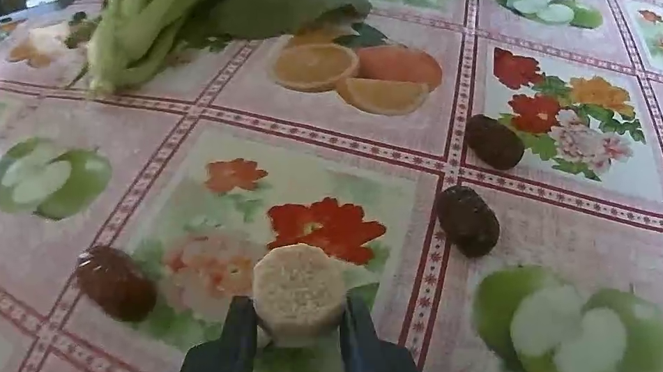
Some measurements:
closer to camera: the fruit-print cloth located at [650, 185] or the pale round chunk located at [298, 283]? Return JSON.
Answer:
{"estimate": "pale round chunk"}
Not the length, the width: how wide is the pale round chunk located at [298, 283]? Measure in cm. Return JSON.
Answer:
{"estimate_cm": 2.3}
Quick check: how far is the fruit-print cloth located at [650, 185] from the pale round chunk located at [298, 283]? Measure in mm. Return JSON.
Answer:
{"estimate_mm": 173}
